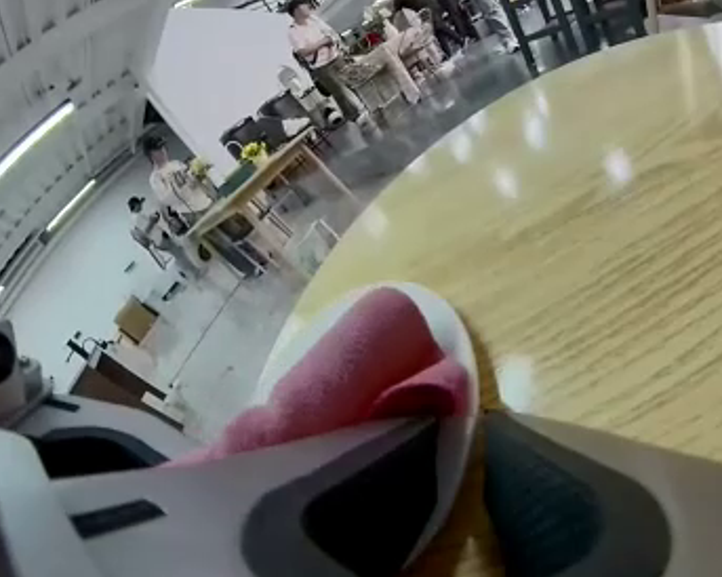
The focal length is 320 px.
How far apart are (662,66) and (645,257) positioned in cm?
20.6

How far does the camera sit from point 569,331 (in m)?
0.102

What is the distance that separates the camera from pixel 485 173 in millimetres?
208

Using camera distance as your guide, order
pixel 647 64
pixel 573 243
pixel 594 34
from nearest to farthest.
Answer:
pixel 573 243
pixel 647 64
pixel 594 34

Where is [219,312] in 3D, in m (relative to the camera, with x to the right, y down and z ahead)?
(-1.312, 0.234, 3.004)

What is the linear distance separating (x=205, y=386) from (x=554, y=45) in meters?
3.593

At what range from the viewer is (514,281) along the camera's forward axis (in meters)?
0.135

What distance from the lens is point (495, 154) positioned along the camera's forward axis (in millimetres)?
215

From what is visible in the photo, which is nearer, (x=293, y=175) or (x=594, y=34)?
(x=594, y=34)

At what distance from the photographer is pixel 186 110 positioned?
156.43 inches

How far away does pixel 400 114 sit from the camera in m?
3.053

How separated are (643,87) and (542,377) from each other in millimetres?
228

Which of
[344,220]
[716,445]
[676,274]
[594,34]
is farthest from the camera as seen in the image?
[344,220]

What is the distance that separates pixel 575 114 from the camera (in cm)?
17.5

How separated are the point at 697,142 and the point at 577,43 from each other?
2316 mm

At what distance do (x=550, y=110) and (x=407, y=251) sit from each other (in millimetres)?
171

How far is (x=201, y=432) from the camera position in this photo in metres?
1.922

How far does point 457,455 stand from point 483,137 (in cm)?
25.3

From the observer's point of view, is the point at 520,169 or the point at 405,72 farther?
the point at 405,72

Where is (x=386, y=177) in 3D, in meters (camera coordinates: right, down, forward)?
(0.192, -0.956, 2.649)

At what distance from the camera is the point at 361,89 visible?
2.920 metres

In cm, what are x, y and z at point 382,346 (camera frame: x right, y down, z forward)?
(0.8, 2.4, 13.1)

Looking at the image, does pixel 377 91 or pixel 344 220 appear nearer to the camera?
pixel 344 220
